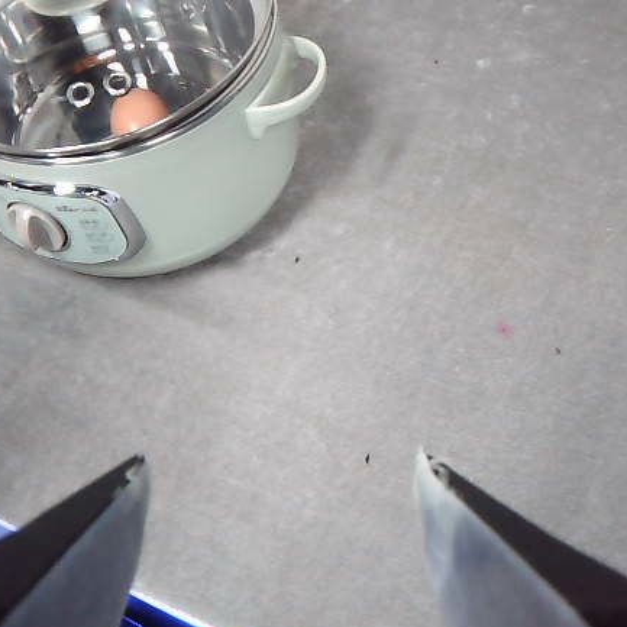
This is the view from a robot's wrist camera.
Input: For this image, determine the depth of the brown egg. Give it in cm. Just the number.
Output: 48.3
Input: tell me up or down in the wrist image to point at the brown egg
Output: up
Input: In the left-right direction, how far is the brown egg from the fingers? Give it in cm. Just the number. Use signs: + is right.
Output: -11.7
